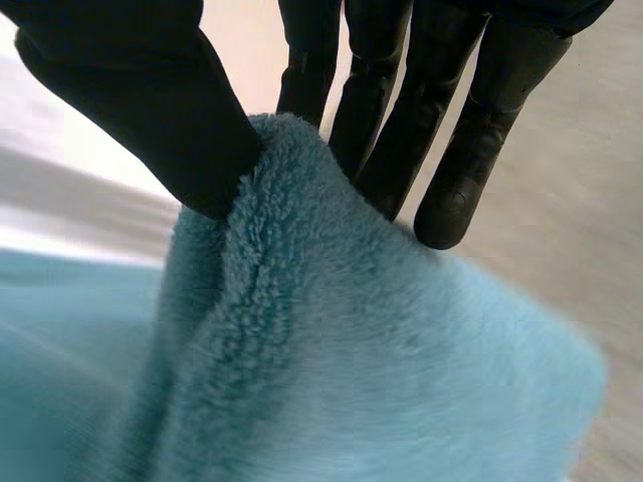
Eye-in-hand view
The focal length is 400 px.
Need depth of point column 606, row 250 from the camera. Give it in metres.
~0.540 metres.
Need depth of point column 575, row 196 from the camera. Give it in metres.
~0.568 metres.
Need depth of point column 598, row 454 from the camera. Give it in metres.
~0.478 metres.
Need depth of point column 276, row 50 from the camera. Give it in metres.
~0.798 metres.
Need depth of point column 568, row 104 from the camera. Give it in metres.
~0.583 metres.
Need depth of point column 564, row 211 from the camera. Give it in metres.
~0.576 metres.
